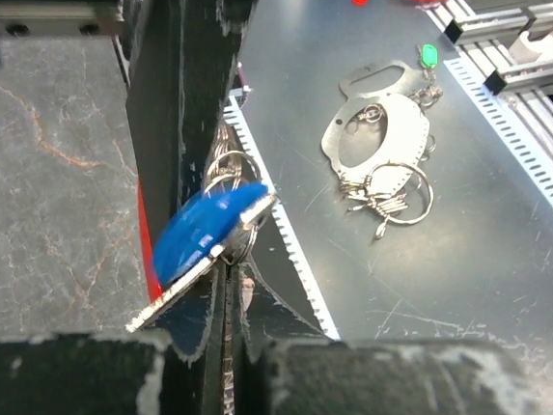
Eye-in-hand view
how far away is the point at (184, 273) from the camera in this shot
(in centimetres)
It's 10.2 centimetres away.
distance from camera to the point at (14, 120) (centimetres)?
About 47.2 centimetres.
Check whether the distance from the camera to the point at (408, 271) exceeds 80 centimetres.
no
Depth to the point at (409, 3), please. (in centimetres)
Roughly 71.9 centimetres.
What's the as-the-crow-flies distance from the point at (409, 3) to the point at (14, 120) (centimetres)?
It's about 63.7 centimetres.
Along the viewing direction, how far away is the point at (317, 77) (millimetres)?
I'd estimate 595 millimetres.
